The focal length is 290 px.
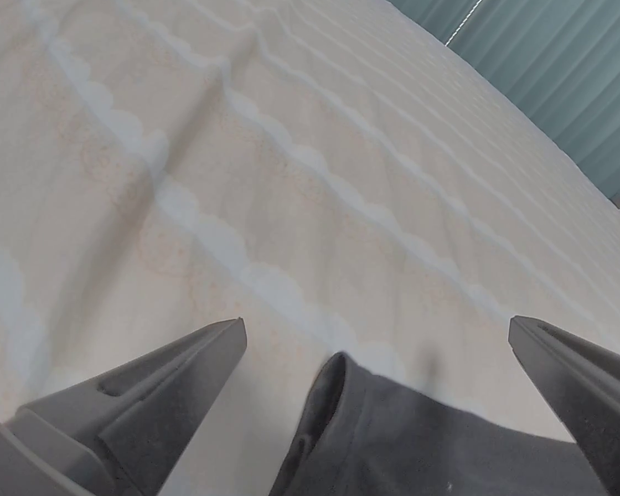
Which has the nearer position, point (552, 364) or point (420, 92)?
point (552, 364)

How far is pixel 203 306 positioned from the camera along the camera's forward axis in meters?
0.11

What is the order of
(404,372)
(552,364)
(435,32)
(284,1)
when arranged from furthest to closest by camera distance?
(435,32) > (284,1) > (404,372) > (552,364)

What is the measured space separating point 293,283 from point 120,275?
0.07 meters

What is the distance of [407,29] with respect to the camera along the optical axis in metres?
0.60

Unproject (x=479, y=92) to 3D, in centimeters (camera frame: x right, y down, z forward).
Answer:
(41.2, -37.7, 55.5)

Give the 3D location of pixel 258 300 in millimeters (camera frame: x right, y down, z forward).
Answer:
(-20, 21, 115)

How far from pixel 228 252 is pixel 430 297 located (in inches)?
4.18

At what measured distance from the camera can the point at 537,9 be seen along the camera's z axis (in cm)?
76.1

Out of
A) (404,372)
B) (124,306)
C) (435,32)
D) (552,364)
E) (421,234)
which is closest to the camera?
(552,364)

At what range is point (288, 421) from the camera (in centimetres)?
9.7

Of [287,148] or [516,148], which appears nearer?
[287,148]

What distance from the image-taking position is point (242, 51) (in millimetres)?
188

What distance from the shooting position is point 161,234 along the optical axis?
11.1 centimetres

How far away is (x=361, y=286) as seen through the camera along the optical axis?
0.14 meters

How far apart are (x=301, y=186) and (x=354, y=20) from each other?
43.5 centimetres

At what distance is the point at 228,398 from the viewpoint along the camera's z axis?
0.310 ft

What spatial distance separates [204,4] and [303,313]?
0.30m

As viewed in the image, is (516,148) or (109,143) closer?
(109,143)

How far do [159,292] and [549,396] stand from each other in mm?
128

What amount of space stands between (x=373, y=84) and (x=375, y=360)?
271mm

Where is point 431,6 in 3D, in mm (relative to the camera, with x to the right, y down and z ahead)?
(572, -1211, 1030)

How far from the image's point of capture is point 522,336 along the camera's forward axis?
0.252 feet
